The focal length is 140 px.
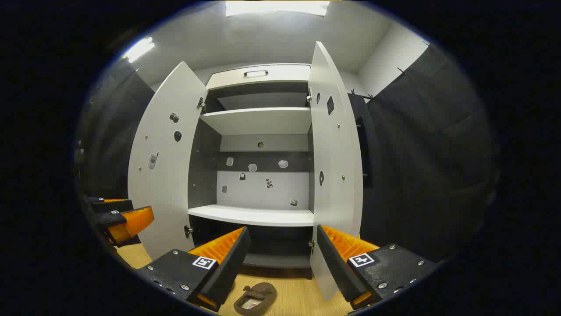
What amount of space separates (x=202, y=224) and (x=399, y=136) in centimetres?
124.1

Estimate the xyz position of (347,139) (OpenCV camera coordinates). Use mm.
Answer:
(101, -39, 197)

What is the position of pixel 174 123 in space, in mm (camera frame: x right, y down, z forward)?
(-345, -140, 335)

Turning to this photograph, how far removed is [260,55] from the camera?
4.346 feet

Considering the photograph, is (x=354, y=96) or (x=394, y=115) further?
(x=354, y=96)

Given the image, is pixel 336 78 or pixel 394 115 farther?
pixel 394 115

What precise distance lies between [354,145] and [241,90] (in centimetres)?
55.2

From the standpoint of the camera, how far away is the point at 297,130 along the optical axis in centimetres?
74.5

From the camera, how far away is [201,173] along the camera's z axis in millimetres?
552

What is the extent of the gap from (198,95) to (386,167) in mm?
1149

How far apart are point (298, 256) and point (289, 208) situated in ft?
1.13

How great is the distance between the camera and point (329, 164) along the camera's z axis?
11.30 inches

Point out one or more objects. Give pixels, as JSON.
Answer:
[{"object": "brown shoe", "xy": [255, 299]}]

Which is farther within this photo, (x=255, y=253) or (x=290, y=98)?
(x=290, y=98)

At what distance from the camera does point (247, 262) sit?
14.39 inches

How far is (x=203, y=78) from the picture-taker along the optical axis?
135.0 centimetres

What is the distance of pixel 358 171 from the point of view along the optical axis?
174 millimetres

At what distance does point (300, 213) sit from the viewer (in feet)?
1.91
